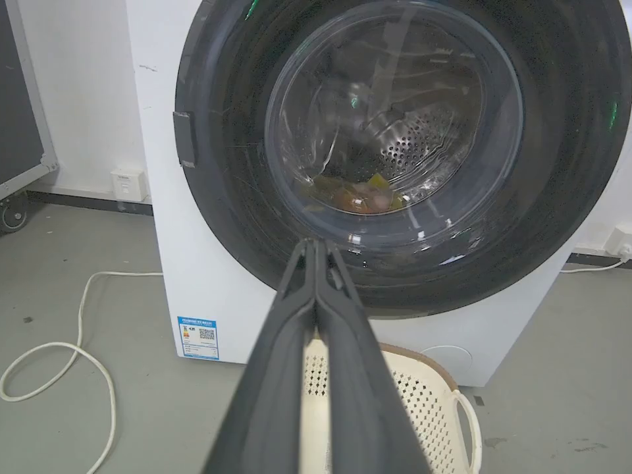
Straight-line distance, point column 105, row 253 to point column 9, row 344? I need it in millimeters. about 332 mm
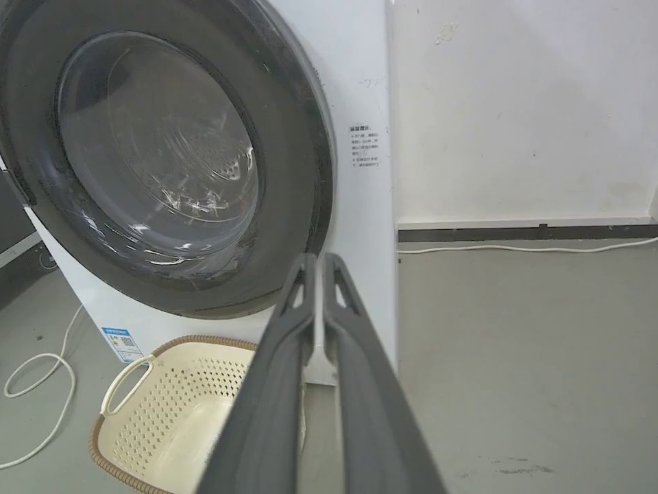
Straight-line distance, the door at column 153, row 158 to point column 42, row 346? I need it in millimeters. about 774 mm
